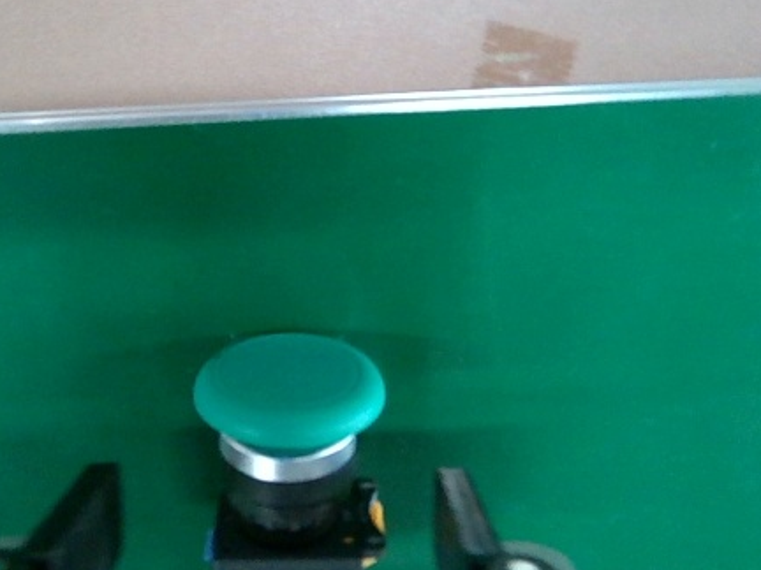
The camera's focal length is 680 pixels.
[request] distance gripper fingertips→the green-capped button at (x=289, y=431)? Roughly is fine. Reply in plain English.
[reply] The distance from the fingertips to the green-capped button at (x=289, y=431) is 4 cm.
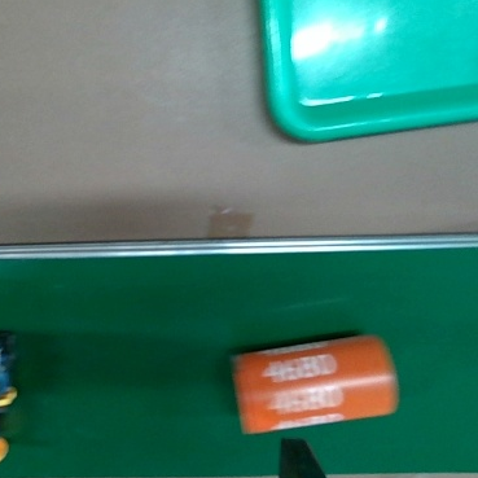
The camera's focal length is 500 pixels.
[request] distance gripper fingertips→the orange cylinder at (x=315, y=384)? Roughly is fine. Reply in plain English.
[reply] The distance from the fingertips to the orange cylinder at (x=315, y=384) is 14 cm.
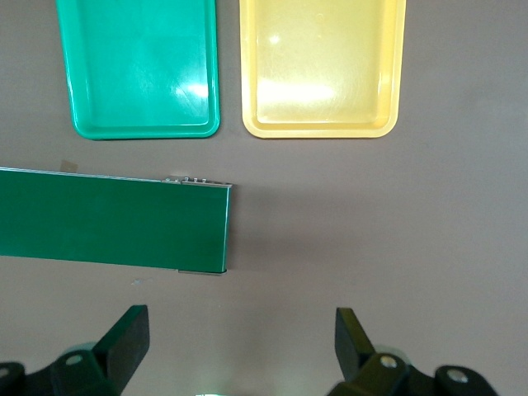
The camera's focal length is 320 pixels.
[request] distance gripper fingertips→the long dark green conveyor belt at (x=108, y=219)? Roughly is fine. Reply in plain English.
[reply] The distance from the fingertips to the long dark green conveyor belt at (x=108, y=219) is 44 cm.
